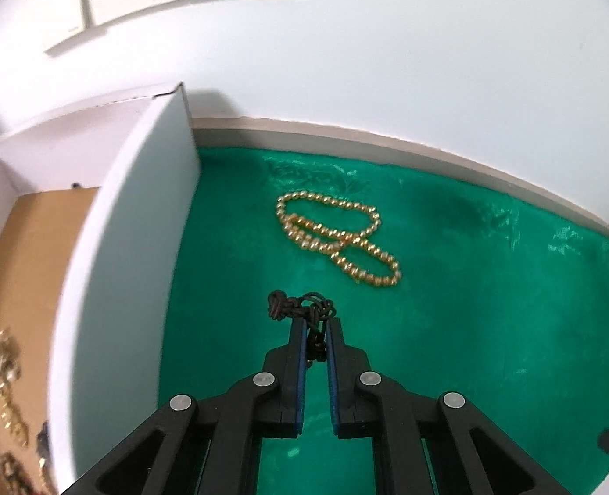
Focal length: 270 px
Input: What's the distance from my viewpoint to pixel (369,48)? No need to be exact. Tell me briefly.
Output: Close to 153 mm.
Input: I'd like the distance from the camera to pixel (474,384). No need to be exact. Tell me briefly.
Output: About 176 mm from the camera.
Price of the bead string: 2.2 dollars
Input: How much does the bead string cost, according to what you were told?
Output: 2.2 dollars
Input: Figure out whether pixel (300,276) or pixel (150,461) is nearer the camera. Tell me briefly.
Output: Pixel (150,461), by the look of it.
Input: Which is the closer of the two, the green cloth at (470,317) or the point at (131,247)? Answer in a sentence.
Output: Pretty sure it's the point at (131,247).
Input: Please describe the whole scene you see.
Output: Two black gripper fingers reach in from the bottom and pinch a dark, tangled cord-like item above a green surface. A string of gold beads lies looped beyond them. On the left, a pale divider separates the green area from a brown section with some gold and dark items in it.
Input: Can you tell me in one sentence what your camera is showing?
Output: My gripper is holding a dark, knotted cord-like item, with a looped string of gold beads lying beyond it.
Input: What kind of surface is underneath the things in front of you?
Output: A shiny green surface
